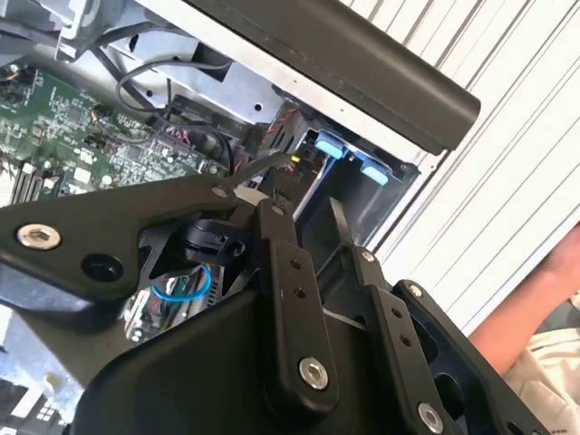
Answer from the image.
In this picture, how far from the camera is the spot at [385, 194]?
a) 0.649m b) 0.393m c) 0.238m
Answer:
c) 0.238m
In this picture, how far from the camera is the spot at [30, 256]?
a) 0.061m b) 0.378m c) 0.206m d) 0.113m
Answer:
a) 0.061m
In this picture, how far from the camera is the spot at [72, 265]?
a) 0.094m b) 0.064m c) 0.044m
Answer:
b) 0.064m
In this picture, how far from the camera is the spot at [506, 275]?
a) 0.447m b) 0.840m
Answer:
a) 0.447m
In this picture, how far from the camera is the spot at [69, 192]?
a) 0.691m b) 0.345m
Answer:
b) 0.345m
In this picture, how far from the camera is the spot at [246, 371]?
a) 0.126m b) 0.234m c) 0.438m d) 0.067m
Answer:
d) 0.067m
Along the viewing direction, how far away is the spot at [85, 353]?
a) 0.109m b) 0.063m c) 0.188m d) 0.037m
Answer:
b) 0.063m
